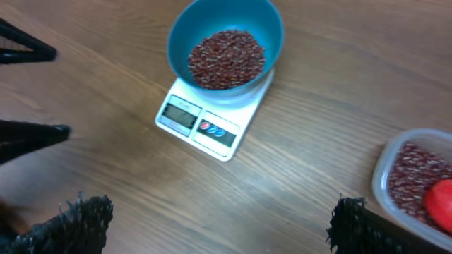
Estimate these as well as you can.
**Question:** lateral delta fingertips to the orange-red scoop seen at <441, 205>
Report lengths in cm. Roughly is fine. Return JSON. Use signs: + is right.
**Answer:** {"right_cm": 26}

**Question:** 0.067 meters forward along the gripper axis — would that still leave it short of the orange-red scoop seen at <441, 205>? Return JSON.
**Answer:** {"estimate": true}

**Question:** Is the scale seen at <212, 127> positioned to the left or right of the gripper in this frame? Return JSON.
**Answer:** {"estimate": "left"}

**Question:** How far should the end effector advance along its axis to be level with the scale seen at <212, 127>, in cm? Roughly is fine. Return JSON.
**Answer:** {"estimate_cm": 27}

